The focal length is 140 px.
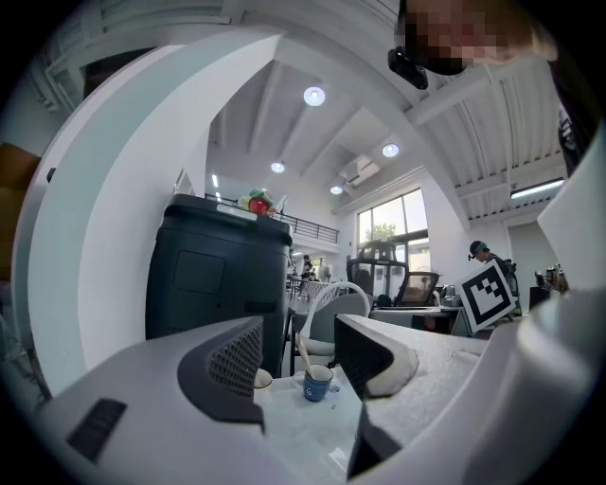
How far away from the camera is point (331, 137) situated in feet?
14.117

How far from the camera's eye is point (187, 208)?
1.186 ft

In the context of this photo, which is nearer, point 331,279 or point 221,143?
point 221,143

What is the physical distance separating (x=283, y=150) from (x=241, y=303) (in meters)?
6.101

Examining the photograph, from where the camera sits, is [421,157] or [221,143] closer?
[421,157]

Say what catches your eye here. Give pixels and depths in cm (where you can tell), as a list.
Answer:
- blue cup (319, 383)
- toothbrush (303, 352): 31.3 cm

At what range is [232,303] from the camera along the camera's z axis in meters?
0.422

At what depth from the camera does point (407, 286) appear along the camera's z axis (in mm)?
1225

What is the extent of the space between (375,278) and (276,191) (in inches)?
229.52

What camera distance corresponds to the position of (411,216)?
4.350 meters

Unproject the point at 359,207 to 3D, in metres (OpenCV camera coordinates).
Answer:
(2.662, -1.689, 6.293)

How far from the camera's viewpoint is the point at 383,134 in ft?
12.160

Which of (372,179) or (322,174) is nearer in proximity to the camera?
(372,179)

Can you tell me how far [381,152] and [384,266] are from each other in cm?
511.3

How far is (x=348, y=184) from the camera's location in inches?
216.08

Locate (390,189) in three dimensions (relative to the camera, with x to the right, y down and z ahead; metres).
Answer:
(3.403, -2.091, 4.806)

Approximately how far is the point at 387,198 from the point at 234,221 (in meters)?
6.322

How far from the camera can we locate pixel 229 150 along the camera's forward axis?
486.8cm
